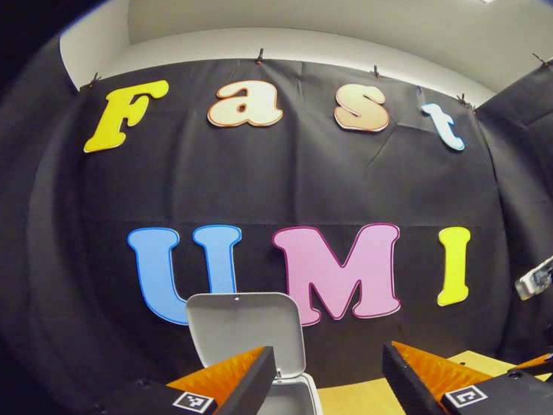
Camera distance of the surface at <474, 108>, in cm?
Around 82.0 cm.

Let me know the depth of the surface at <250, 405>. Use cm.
Around 7.6 cm.

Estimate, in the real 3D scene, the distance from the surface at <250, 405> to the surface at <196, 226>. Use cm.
Around 58.9 cm.

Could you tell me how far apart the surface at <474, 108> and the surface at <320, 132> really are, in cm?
Around 93.9 cm.

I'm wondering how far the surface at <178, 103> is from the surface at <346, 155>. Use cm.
Around 59.9 cm.

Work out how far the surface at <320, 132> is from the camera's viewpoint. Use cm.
Around 68.8 cm.

